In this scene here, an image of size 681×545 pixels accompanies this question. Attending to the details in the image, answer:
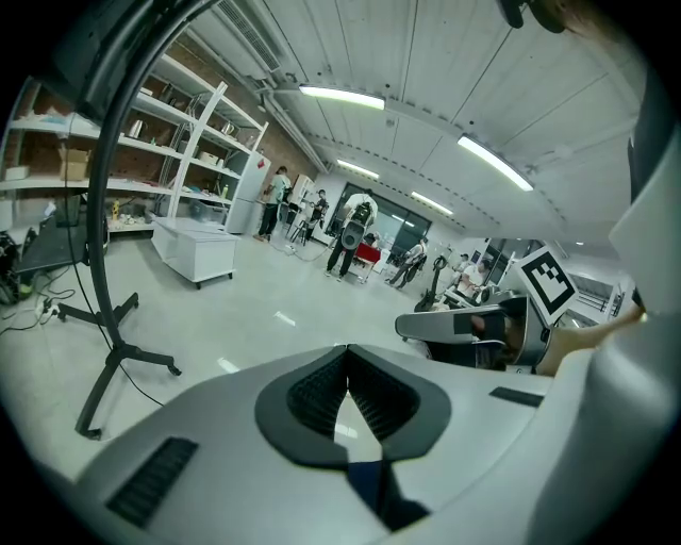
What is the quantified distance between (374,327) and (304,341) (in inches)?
38.40

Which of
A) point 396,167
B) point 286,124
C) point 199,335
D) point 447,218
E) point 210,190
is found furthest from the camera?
point 447,218

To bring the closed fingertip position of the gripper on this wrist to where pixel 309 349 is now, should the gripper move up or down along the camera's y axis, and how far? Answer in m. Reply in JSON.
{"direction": "down", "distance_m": 0.560}

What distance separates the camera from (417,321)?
14.7 centimetres

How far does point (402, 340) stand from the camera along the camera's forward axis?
6.004ft

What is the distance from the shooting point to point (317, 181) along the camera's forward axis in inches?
203.88

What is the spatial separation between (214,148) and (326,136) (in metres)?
2.685

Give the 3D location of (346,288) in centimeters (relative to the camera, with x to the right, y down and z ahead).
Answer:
(6.9, 35.8, 269.2)

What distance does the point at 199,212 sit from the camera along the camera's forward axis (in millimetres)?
1851

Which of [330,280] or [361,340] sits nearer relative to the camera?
[361,340]

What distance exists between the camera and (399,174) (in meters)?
3.421

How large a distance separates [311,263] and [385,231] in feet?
9.632

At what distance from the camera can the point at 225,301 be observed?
3.730 ft

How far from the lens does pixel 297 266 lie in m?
2.661

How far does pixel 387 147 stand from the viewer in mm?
2842

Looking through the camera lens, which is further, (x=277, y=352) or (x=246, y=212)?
(x=246, y=212)

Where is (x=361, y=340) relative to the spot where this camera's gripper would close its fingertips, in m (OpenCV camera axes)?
(0.181, 0.666, 1.405)

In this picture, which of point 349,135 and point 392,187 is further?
point 392,187

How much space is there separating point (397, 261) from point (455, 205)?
2400 mm

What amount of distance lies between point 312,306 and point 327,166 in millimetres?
5087

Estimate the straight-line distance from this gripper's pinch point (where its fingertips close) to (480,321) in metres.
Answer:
0.118

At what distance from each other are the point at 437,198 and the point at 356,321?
4.016 m

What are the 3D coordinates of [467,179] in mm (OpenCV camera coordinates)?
(2407, -1701, 2404)

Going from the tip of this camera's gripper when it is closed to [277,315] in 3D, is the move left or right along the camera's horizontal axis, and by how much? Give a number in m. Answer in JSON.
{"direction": "left", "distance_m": 0.574}

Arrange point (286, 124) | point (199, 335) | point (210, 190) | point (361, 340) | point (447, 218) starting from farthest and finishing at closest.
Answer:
point (447, 218)
point (286, 124)
point (210, 190)
point (361, 340)
point (199, 335)

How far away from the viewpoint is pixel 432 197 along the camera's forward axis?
3.910 metres

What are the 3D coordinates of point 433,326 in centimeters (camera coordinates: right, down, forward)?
(8.7, 5.6, 13.7)
